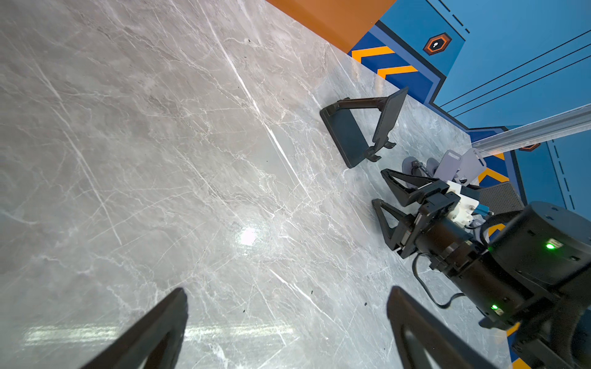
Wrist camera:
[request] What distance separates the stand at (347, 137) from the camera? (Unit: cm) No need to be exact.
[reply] 38 centimetres.
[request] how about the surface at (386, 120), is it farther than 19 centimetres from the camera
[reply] Yes.
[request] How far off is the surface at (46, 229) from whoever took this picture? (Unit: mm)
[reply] 182 millimetres.
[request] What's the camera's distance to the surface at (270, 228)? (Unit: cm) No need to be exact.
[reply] 28 centimetres.
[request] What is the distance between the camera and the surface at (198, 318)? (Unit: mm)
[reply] 220 millimetres.
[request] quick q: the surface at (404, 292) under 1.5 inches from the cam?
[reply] No.
